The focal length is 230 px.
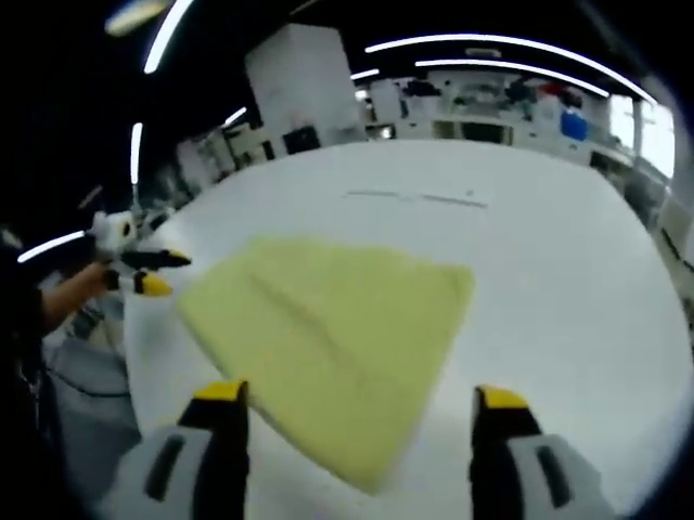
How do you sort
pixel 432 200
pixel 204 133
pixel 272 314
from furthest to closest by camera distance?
pixel 204 133 > pixel 432 200 > pixel 272 314

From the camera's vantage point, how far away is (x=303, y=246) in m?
0.330

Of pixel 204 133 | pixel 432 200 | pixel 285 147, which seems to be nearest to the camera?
pixel 432 200

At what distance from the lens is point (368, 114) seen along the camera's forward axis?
82.30 inches

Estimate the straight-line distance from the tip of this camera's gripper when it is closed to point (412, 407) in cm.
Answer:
4.6

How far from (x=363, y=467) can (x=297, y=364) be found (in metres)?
0.106

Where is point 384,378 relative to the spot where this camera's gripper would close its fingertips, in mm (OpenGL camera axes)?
(10, -19, -34)

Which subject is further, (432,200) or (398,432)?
(432,200)

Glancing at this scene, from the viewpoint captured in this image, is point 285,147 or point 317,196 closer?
point 317,196

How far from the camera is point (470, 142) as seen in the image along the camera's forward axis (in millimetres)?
670

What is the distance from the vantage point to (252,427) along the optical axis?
5.81 inches

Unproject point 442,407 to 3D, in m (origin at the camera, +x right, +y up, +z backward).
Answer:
(0.061, -0.089, -0.134)

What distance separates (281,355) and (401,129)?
2417 millimetres

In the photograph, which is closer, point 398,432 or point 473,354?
point 398,432

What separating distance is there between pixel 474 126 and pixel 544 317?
10.731 feet

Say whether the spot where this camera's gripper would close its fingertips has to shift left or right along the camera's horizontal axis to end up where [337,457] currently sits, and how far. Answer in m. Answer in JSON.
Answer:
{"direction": "left", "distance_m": 0.024}

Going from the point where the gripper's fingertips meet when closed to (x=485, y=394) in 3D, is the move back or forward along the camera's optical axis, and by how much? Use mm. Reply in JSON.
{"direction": "back", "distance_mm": 43}

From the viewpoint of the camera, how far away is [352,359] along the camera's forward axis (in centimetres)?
17.9

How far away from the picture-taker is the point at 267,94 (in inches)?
83.88

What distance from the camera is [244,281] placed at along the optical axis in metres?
0.299

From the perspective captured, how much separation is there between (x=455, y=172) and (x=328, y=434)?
0.532 meters

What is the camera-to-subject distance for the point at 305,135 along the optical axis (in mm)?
2237

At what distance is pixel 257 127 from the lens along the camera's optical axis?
2.529m

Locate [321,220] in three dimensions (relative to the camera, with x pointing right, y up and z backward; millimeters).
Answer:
(-61, 107, -389)

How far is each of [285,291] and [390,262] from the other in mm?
127

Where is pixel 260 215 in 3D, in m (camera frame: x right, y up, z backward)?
(-0.231, 0.161, -0.504)

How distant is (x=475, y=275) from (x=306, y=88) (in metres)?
2.956
